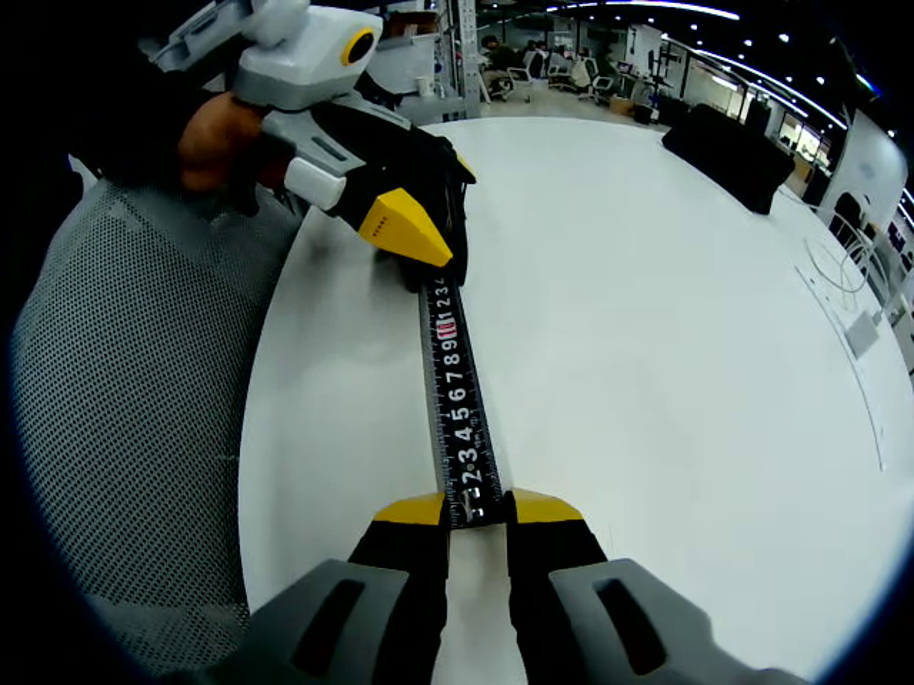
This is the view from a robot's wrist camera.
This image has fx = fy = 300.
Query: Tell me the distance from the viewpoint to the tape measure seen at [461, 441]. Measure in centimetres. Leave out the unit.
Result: 13
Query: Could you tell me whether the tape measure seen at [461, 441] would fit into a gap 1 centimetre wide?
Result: Nope
